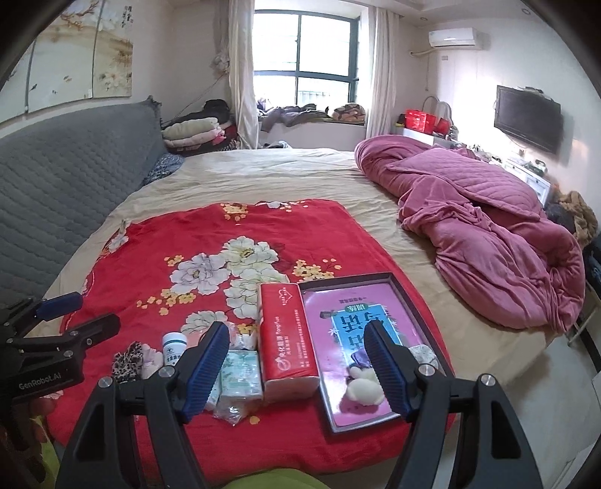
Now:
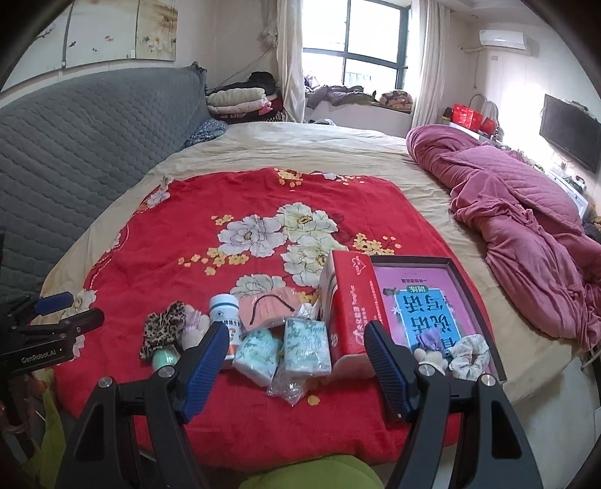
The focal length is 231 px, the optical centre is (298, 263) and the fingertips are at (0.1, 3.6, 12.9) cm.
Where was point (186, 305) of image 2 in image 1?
[143, 344]
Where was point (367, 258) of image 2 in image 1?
[295, 287]
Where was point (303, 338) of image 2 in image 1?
[236, 367]
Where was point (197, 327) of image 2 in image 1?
[152, 363]
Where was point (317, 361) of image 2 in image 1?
[249, 386]
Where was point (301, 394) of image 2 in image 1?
[241, 415]
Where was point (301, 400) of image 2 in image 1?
[242, 420]
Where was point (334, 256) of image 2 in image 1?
[263, 290]
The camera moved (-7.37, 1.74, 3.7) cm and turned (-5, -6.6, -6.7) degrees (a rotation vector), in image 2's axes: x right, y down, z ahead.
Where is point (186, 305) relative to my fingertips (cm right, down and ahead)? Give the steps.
In image 1: (143, 344)
Lens distortion: too large to triangulate
Depth ≈ 32.9 cm
Right of the camera ≈ -17.5 cm
Down from the camera ≈ 6.6 cm
From the fingertips = (right, down, depth) - fingertips = (-17.5, 6.6, 32.9) - (0.1, 3.6, 12.9) = (-17.6, 3.0, 20.0) cm
Between the fingers? no
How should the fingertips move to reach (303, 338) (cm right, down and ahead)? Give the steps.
In image 1: (236, 367)
Lens distortion: too large to triangulate
Depth ≈ 27.5 cm
Right of the camera ≈ 0.7 cm
Down from the camera ≈ 9.3 cm
From the fingertips = (right, down, depth) - fingertips = (0.7, 9.3, 27.5) - (0.1, 3.6, 12.9) = (0.6, 5.7, 14.6) cm
Between the fingers? no
